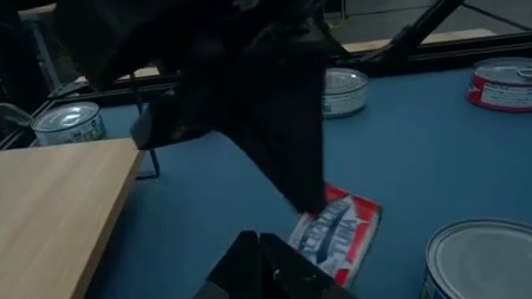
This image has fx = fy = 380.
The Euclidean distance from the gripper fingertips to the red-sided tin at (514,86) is 0.43 metres.
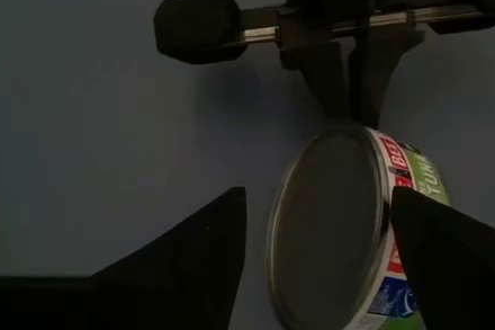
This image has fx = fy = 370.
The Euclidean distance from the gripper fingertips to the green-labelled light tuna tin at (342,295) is 0.04 metres.
